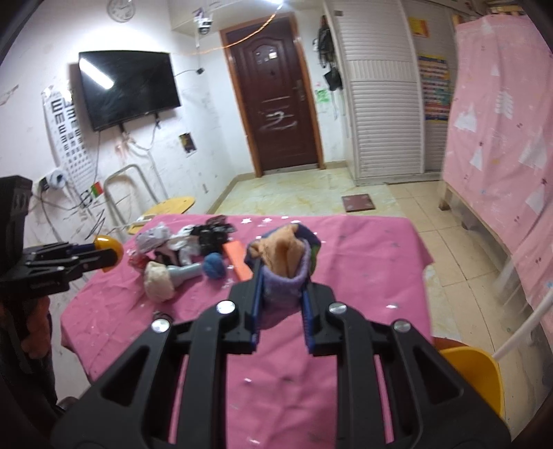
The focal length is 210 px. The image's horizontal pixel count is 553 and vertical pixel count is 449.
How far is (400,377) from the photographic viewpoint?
0.04m

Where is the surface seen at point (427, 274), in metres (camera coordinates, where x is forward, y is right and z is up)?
(0.979, 0.842, -0.326)

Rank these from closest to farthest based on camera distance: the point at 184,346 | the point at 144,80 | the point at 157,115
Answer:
the point at 184,346 < the point at 144,80 < the point at 157,115

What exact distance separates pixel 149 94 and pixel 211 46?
1.38 metres

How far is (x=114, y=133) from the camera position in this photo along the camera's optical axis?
94.2cm

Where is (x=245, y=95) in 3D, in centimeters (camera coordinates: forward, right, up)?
(225.6, -42.0, 148.2)

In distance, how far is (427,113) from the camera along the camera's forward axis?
150.3 centimetres

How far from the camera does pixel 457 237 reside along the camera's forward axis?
1.11 metres

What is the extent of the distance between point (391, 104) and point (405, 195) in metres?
0.85

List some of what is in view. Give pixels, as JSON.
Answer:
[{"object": "yellow bin", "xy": [474, 376]}]

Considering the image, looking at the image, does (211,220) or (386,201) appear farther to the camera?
(386,201)

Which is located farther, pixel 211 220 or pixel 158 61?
pixel 158 61

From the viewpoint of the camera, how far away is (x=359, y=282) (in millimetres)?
224

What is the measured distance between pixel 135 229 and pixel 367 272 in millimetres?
1140

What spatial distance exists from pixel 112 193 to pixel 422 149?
254.8 cm

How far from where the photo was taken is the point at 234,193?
2.50 metres

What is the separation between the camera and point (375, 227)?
11.54 inches

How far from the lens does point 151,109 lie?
118.9 centimetres
